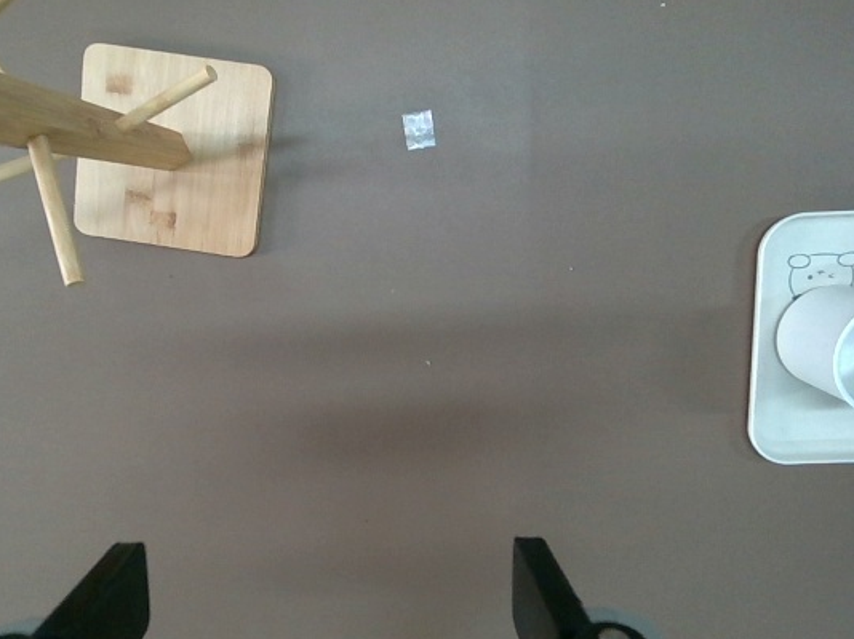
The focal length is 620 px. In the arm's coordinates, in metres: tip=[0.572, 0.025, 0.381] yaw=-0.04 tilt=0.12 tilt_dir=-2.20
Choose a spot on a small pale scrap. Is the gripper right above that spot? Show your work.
Small pale scrap: at (419, 130)
Where the gripper would land: (390, 308)
Gap right in the image ≈ 0.026 m
Gap up in the image ≈ 0.150 m
Image right, in the arm's axes = (cos(yaw), sin(yaw)) = (cos(-0.04), sin(-0.04)) = (0.999, -0.040)
Image up, in the arm's axes = (-sin(yaw), cos(yaw)) = (0.040, 0.999)
Move = gap right × image right + gap up × image up = 0.026 × (0.999, -0.040) + 0.150 × (0.040, 0.999) = (0.032, 0.149) m
Goal = tip + move = (0.572, 0.025) + (0.032, 0.149) = (0.604, 0.174) m
Distance to move = √(0.032² + 0.149²) = 0.152 m
Lined up (within 0.02 m)? 0.152 ≥ 0.02, so no
